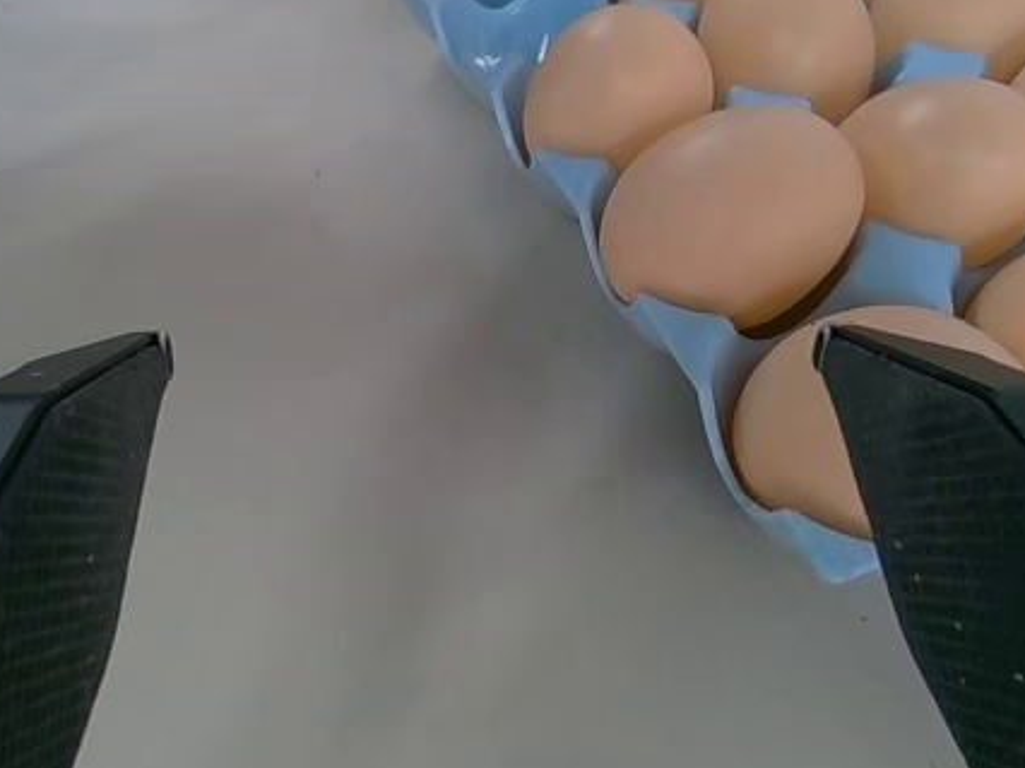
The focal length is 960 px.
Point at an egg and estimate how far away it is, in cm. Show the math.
Position in the image: (735, 213)
Edges: (618, 183), (852, 236)
Apparent size = √((852 − 618)² + (236 − 183)²) = 240 px
Physical size ≈ 4.4 cm
Depth = focal length × physical size / apparent size = 960 × 4.4 / 240 = 17.6 cm
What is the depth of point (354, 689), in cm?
16.2
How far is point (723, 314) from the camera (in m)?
0.172
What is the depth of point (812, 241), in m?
0.173
